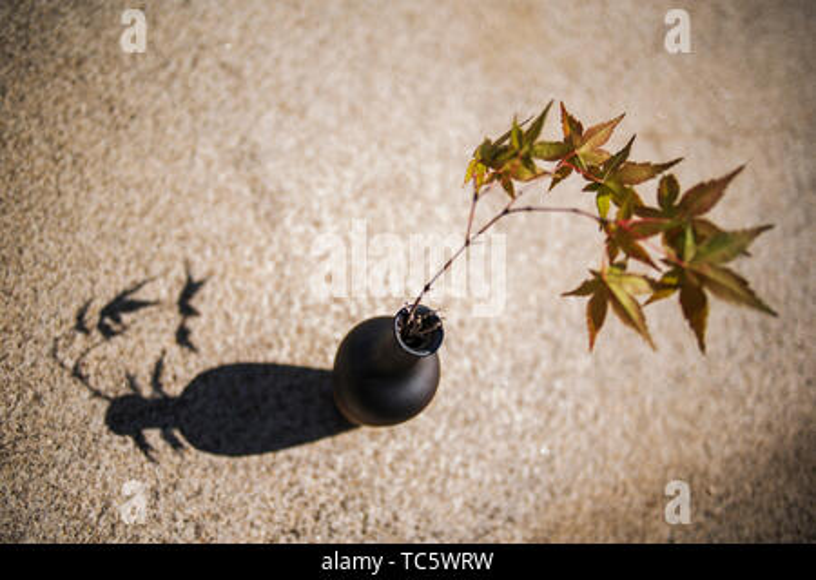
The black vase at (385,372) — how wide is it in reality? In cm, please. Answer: 9.1
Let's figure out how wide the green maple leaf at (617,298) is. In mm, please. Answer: 54
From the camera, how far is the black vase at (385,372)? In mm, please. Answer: 482
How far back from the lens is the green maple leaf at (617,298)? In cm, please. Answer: 33.3
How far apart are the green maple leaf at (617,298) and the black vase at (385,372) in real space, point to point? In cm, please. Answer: 21.6
